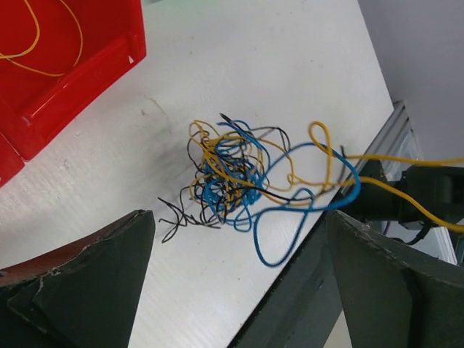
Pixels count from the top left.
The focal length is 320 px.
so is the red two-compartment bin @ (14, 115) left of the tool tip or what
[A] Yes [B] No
A
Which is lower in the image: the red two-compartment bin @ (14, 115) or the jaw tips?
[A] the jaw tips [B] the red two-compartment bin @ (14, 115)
A
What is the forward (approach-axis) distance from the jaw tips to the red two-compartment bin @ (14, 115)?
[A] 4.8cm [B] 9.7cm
A
